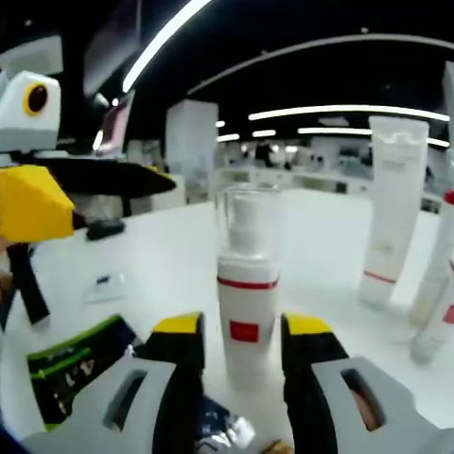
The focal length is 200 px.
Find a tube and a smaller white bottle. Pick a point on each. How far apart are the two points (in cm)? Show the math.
Tube: pixel (397, 137), depth ≈ 12.5 cm
Smaller white bottle: pixel (238, 303), depth ≈ 8.4 cm
Gap across the image ≈ 17.6 cm
Depth gap = 12.5 − 8.4 = 4.1 cm
Total distance = √(gap across the image² + depth gap²) = √(17.6² + 4.1²) = 18.1 cm
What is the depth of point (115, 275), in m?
0.23
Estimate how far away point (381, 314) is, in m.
0.16
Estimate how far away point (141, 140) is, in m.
4.28
